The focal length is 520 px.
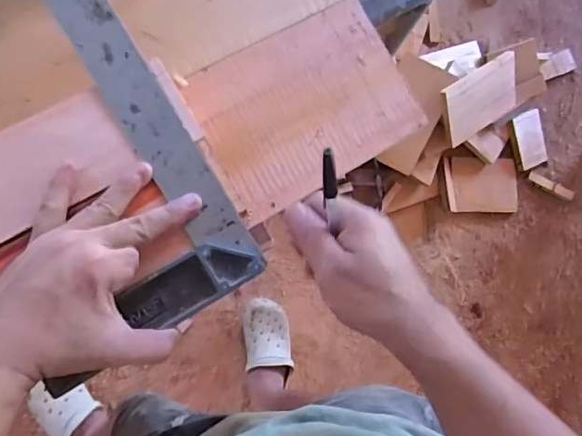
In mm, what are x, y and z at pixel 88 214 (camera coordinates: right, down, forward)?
(-149, -3, 394)

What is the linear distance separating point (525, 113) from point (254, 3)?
1.078 m

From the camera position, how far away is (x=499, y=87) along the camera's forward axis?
4.158 ft

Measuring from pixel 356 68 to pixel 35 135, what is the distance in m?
0.293

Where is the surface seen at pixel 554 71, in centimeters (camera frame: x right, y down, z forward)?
(72.1, -40.0, 137.1)

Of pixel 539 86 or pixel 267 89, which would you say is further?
pixel 539 86

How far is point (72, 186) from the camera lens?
0.418 m

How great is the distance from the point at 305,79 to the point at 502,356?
115.2 cm

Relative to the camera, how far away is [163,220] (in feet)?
1.329

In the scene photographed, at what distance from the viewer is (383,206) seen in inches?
51.68

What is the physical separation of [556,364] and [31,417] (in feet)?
4.346

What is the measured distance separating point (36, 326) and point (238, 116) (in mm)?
252

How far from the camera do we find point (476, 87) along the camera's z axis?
3.994 ft

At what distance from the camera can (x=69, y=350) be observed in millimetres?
358

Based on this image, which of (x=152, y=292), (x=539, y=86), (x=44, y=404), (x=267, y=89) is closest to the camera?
(x=152, y=292)

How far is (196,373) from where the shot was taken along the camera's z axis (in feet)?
4.176

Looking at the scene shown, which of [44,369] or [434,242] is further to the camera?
[434,242]

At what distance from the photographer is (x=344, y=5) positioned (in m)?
0.516

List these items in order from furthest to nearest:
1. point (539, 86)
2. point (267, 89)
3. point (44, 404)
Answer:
point (539, 86)
point (44, 404)
point (267, 89)

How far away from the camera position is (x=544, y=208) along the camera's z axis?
1.383 meters

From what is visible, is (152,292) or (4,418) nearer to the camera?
(4,418)

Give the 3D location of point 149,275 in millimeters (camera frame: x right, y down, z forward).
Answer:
(-111, 45, 415)

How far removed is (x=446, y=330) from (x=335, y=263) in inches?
3.67
